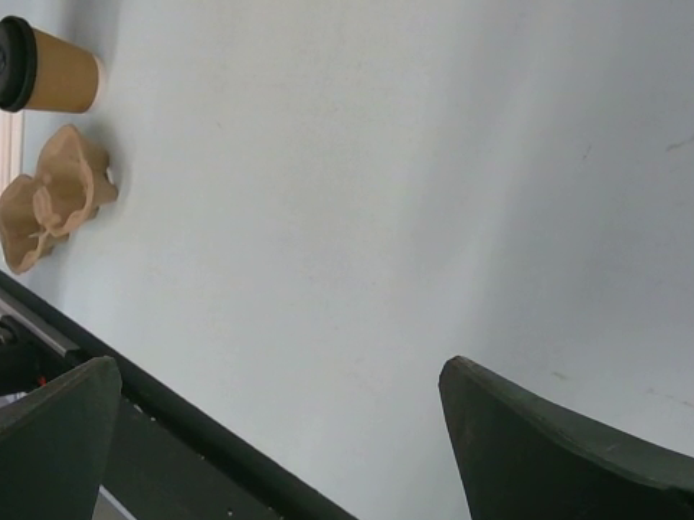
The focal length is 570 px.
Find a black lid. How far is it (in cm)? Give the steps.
Pixel: (6, 58)
Edge pixels: (5, 18), (5, 110)
Apparent size = 110 − 18 = 92 px
Physical size ≈ 8.3 cm
Distance from the camera = focal length × physical size ÷ apparent size = 570 × 8.3 ÷ 92 = 51.4 cm
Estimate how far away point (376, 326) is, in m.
0.406
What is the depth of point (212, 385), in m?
0.521
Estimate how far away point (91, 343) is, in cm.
65.4
